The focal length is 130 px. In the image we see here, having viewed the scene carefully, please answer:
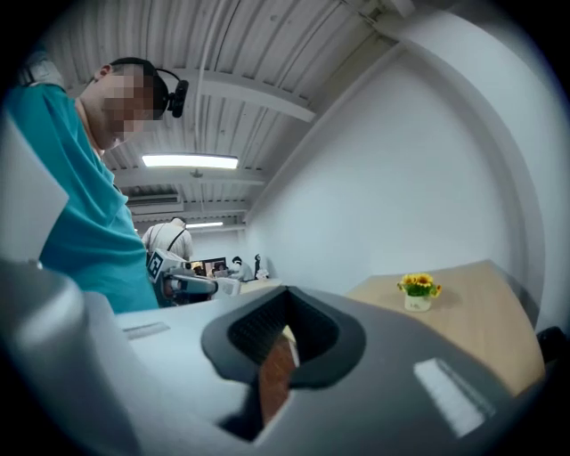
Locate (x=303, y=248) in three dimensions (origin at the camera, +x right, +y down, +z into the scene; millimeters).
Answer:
(250, 319, 1935)

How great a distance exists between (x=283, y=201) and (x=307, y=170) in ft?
2.414

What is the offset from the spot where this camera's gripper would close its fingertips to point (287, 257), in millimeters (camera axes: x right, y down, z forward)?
(27, 507, 2230)

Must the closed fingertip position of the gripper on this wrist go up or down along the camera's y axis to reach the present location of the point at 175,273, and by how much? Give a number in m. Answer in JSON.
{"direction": "down", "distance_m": 0.054}

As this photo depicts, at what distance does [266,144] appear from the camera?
1954mm

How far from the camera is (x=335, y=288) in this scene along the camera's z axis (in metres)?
1.481

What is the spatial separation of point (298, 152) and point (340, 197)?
961 millimetres

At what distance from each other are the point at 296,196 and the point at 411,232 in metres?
1.498

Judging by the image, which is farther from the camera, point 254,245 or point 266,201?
point 254,245

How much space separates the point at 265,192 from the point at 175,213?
2712mm

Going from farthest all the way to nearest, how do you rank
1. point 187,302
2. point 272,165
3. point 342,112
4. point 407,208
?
1. point 272,165
2. point 342,112
3. point 407,208
4. point 187,302

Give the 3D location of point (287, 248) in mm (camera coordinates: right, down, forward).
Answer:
(20, 398, 2323)

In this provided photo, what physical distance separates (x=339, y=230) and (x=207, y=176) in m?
2.211

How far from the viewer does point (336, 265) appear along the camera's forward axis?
1454mm

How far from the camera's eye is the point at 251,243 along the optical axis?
3990 millimetres

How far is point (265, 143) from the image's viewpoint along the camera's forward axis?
6.310ft

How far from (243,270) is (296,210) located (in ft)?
5.518

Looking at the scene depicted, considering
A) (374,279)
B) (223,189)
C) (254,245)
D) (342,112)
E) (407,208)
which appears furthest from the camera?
(254,245)

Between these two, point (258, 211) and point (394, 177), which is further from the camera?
point (258, 211)

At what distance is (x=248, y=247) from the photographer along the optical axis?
4332mm

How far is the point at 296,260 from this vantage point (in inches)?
83.66

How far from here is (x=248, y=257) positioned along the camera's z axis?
14.593 feet

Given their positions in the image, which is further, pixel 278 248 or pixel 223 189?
pixel 223 189

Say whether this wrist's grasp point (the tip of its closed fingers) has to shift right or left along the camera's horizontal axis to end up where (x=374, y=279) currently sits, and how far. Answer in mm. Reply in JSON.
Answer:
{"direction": "right", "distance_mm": 749}

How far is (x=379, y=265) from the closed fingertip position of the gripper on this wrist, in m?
1.267

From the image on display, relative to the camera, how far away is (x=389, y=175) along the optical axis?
879 millimetres

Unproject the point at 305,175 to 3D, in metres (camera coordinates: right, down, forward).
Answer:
(0.266, -0.674, 1.730)
